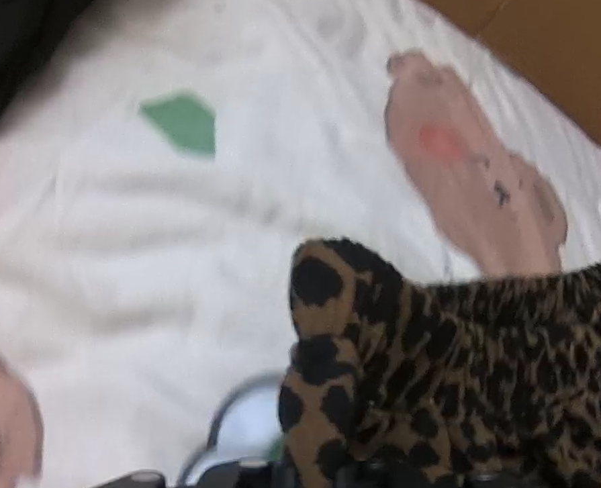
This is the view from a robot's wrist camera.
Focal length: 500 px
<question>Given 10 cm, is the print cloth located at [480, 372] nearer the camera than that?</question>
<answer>No.</answer>
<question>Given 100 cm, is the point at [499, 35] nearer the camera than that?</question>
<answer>Yes.</answer>
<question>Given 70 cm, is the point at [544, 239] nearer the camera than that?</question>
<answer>Yes.</answer>
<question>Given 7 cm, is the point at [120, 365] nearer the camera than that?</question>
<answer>No.</answer>
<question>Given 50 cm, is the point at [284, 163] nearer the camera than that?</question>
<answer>Yes.</answer>
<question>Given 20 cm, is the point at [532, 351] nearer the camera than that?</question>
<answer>No.</answer>
